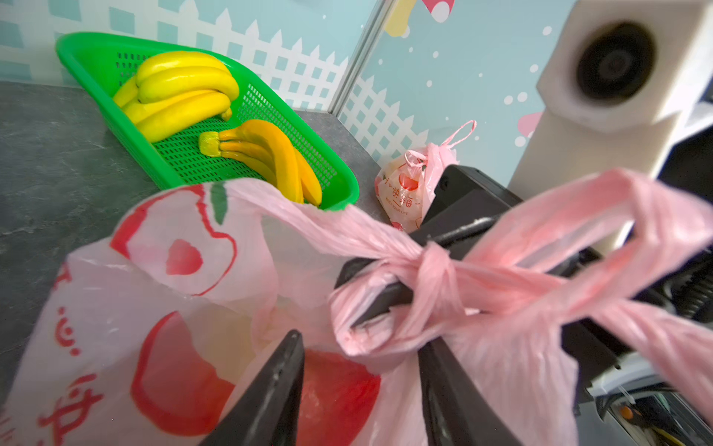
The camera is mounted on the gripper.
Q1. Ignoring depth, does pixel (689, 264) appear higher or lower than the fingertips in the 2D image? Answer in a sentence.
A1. Pixel (689, 264) is higher in the 2D image.

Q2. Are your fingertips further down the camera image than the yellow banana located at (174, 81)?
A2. Yep.

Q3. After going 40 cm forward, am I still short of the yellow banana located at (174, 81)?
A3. Nope

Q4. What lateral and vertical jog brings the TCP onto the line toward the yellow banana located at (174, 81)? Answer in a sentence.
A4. In the plane normal to the approach direction, the tool must move to align with the yellow banana located at (174, 81) by 26.3 cm to the left and 8.9 cm up.

